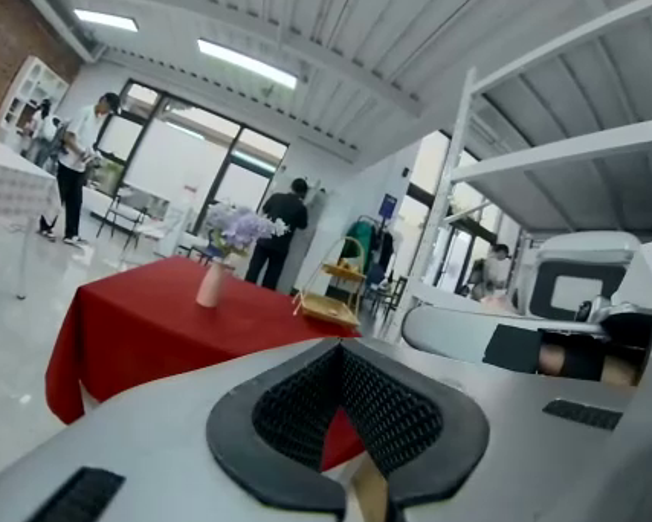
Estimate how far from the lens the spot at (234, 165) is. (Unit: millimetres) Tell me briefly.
The depth of the spot at (234, 165) is 3554 mm.

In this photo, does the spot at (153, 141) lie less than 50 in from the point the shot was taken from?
No.

